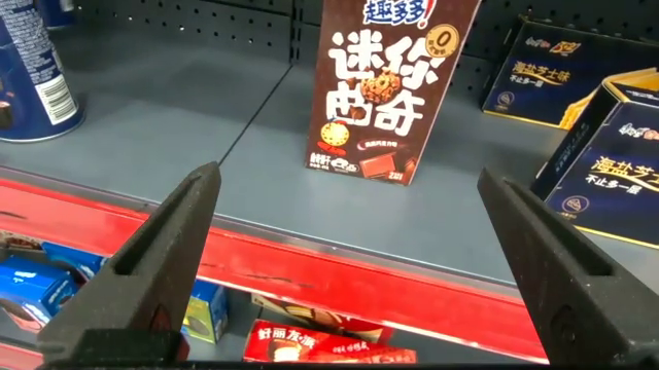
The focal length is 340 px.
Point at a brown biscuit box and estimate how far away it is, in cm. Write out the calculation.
Location: (383, 87)
Opposite edges: (315, 77), (444, 92)
Size in pixels = √((444 - 315)² + (92 - 77)²) = 130 px
Physical size ≈ 9.0 cm
Distance = focal length · physical size / size in pixels = 340 · 9.0 / 130 = 23.5 cm
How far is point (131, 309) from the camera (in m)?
0.07
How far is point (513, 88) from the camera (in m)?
0.39
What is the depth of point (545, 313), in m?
0.09
